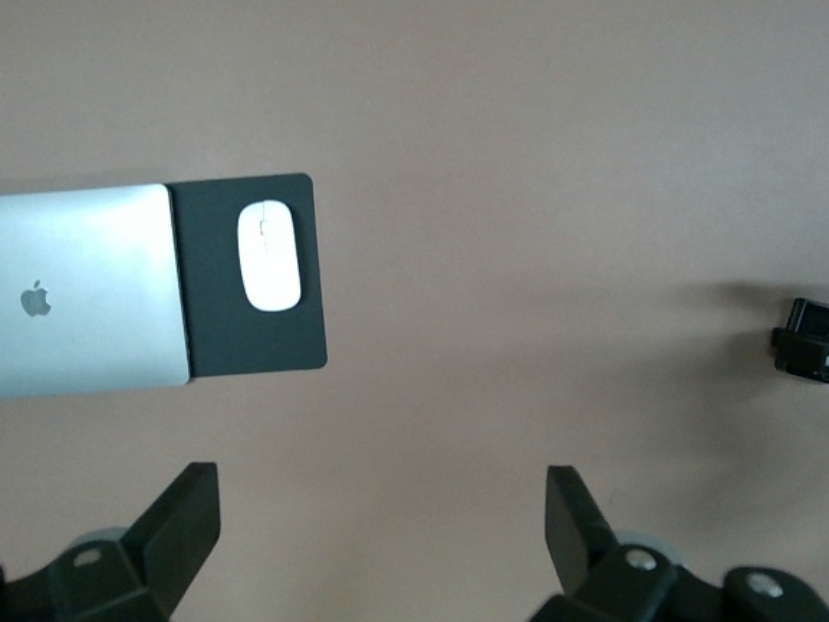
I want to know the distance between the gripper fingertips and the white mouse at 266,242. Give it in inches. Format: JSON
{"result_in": 17.6}
